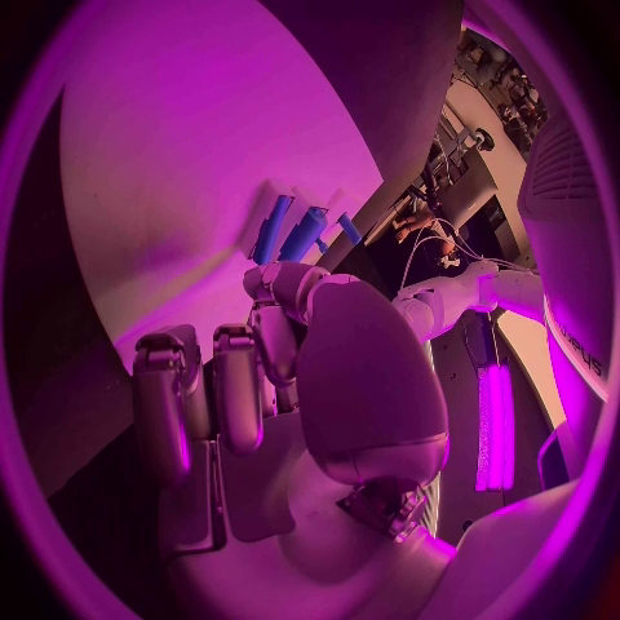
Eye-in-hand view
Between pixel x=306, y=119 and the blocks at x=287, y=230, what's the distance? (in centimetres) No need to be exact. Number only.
7
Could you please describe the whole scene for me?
A robotic hand with jointed fingers fills the lower middle of a round, fisheye-style view tinted purple and pink. Beyond it, a few small objects rest on a smooth pale surface. On the right are parts of a robot's body, a glowing strip of light, some cables and a cluttered background.
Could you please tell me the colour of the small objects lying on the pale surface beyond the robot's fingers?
Blue
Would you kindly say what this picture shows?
A wrist camera view shows a robotic hand in front of a pale surface with a few small objects on it, all under purple-pink light.
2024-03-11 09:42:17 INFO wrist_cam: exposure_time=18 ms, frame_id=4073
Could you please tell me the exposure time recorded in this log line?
18 ms
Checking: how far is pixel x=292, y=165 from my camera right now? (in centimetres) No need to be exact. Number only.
11
